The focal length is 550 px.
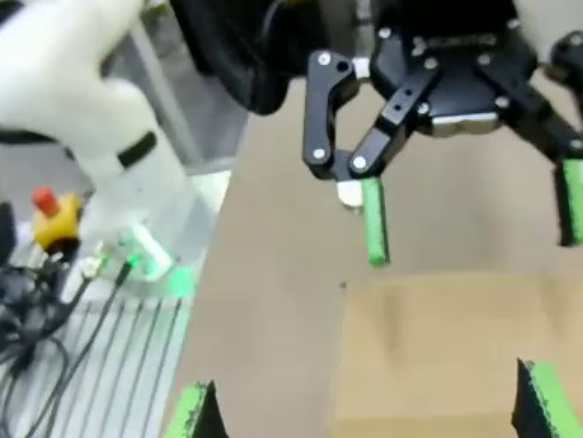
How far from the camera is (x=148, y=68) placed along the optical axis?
5.706 ft

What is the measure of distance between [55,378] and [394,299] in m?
0.519

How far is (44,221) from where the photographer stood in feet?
2.611

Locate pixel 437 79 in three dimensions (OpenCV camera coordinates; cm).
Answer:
(6.9, -6.8, 25.4)

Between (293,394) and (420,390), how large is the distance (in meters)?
0.157

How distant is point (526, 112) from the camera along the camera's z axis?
242mm

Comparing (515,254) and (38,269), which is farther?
(38,269)

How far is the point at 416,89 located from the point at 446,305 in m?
0.133

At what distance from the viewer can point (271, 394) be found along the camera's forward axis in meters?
0.418

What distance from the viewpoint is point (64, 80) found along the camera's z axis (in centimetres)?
49.9

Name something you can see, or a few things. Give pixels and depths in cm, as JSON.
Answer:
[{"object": "box", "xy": [541, 337], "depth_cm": 28.0}]

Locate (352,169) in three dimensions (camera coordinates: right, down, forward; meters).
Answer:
(0.027, -0.022, 0.248)

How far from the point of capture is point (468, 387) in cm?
27.2

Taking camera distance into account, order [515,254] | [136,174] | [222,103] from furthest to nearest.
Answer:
[222,103]
[136,174]
[515,254]

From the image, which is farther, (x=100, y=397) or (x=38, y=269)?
(x=38, y=269)

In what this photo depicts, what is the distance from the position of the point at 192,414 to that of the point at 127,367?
548mm

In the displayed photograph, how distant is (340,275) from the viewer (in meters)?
0.482

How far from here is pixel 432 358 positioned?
0.290m
